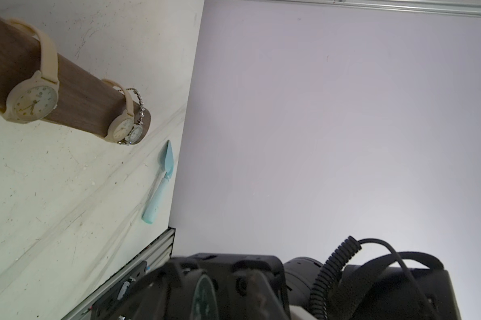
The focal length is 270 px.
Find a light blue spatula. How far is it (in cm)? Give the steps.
Pixel: (151, 210)
Opposite edges: (148, 223), (172, 151)
Size in the image = √((172 − 148)² + (223 − 151)²) = 76 px
Physical size ≈ 17.1 cm
Distance from the camera = focal length × physical size / size in the image = 270 × 17.1 / 76 = 60.8 cm
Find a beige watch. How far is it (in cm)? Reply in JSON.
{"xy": [32, 99], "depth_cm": 18.8}
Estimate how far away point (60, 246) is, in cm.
36.7
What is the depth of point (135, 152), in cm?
53.8
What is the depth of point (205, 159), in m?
0.86
